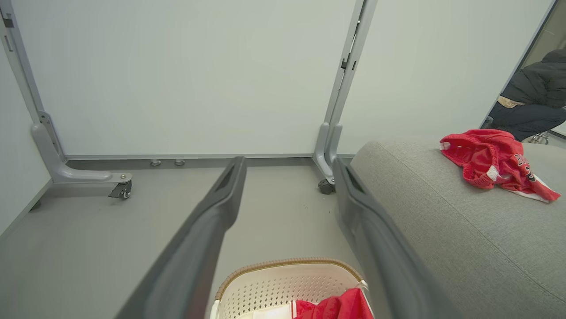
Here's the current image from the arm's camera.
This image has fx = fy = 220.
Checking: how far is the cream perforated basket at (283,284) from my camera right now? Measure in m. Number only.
0.470
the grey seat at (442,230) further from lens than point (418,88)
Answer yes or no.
no
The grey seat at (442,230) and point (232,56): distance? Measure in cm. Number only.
71.8
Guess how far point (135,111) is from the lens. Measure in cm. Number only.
69.9
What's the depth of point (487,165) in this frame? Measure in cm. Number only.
42.6
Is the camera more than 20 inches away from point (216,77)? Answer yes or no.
yes
